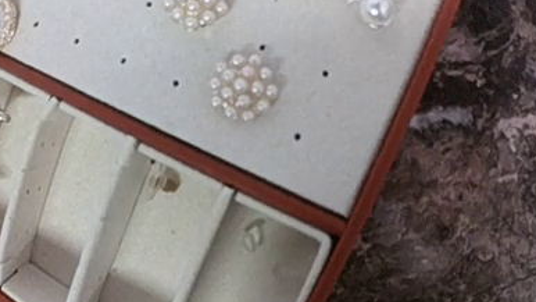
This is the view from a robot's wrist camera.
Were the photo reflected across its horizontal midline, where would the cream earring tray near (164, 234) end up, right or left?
left

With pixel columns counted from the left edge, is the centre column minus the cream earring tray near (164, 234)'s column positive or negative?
positive

